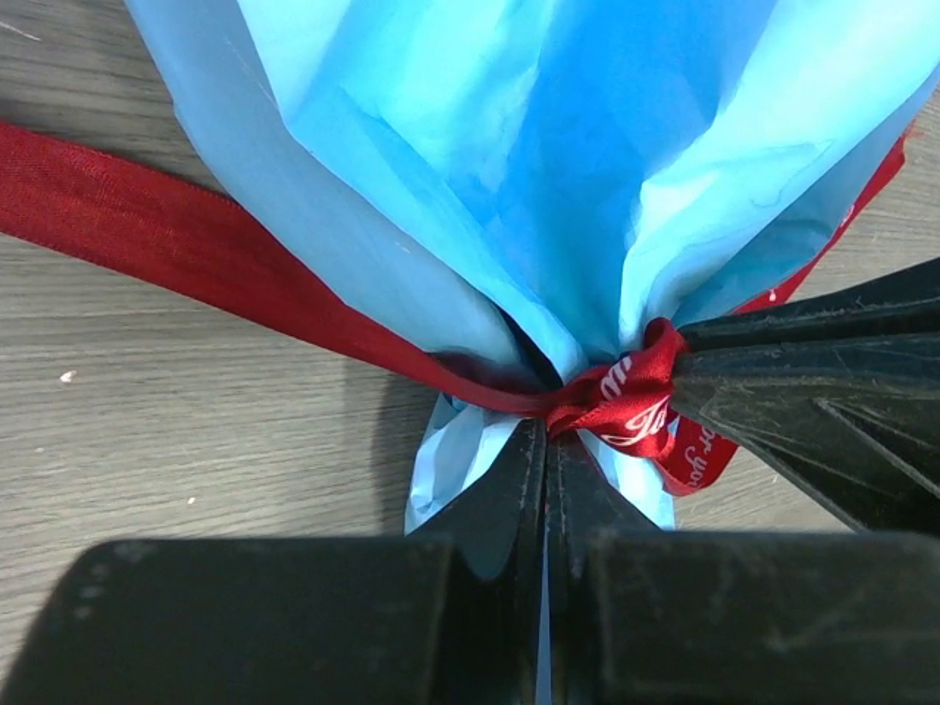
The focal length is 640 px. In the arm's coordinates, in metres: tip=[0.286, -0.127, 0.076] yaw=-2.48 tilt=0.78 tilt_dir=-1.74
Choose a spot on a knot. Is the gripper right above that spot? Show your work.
Knot: at (611, 403)
Spot straight below the gripper: (421, 351)
Offset right in the picture: about 0.009 m
Offset up in the picture: about 0.010 m, after correcting for the viewing angle (in raw pixels, the point is below the landing spot)
Picture right, in the arm's axes = (cos(yaw), sin(yaw)) = (cos(-2.48), sin(-2.48)) = (-0.789, -0.614)
Picture up, in the arm's axes = (-sin(yaw), cos(yaw)) = (0.614, -0.789)
Move = offset right * picture right + offset up * picture up = 0.009 * (-0.789, -0.614) + 0.010 * (0.614, -0.789) = (-0.001, -0.013) m
New position = tip + move = (0.286, -0.127) + (-0.001, -0.013) = (0.285, -0.140) m
Distance to move = sqrt((-0.001)^2 + (-0.013)^2) = 0.013 m
Lined up (within 0.02 m)? 0.013 < 0.02, so yes
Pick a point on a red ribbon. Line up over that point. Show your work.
Red ribbon: at (37, 187)
Spot straight below the gripper: (421, 351)
Offset right in the picture: about -0.082 m
Offset up in the picture: about 0.056 m
Picture right, in the arm's axes = (cos(yaw), sin(yaw)) = (cos(-2.48), sin(-2.48)) = (-0.789, -0.614)
Picture up, in the arm's axes = (-sin(yaw), cos(yaw)) = (0.614, -0.789)
Move = offset right * picture right + offset up * picture up = -0.082 * (-0.789, -0.614) + 0.056 * (0.614, -0.789) = (0.099, 0.006) m
New position = tip + move = (0.286, -0.127) + (0.099, 0.006) = (0.385, -0.121) m
Distance to move = sqrt(0.099^2 + 0.006^2) = 0.099 m
Already lined up (within 0.02 m)? 0.099 >= 0.02, so no
